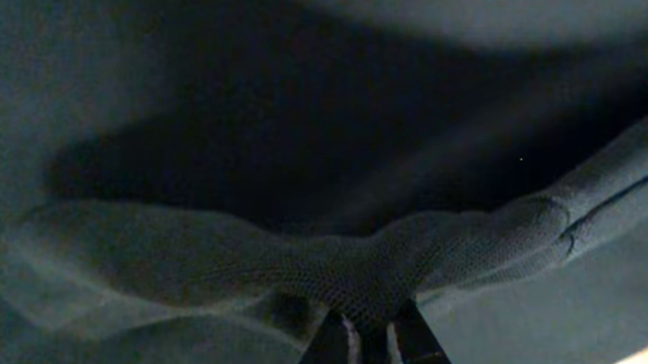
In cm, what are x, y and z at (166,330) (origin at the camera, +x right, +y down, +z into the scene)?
(-6.1, 5.8, 19.2)

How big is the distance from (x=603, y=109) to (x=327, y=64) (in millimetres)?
115

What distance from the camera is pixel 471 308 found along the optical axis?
188 mm

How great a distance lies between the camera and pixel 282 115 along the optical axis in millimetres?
182

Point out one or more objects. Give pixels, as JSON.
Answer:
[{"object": "black fabric", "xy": [341, 258]}]

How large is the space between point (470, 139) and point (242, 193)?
0.09m

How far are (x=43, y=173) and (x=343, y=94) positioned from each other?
11.8 cm

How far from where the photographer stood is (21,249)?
0.17 metres

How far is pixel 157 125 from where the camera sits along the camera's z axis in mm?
184

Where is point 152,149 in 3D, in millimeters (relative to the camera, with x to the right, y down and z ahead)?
(-66, -13, 185)

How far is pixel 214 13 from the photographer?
0.582 ft

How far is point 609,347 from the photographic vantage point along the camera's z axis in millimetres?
192

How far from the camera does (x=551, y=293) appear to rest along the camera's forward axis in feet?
0.62

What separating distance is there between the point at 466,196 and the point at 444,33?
66 millimetres

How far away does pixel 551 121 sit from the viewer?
0.585ft
